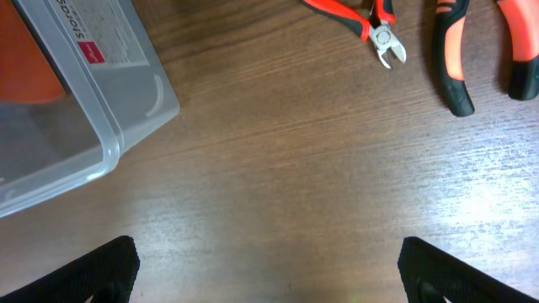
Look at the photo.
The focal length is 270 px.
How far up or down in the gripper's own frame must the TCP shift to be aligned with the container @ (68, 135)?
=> 1.1 inches down
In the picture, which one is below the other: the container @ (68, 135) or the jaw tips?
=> The jaw tips
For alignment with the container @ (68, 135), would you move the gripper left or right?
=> Left
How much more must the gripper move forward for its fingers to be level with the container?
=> About 7.0 inches
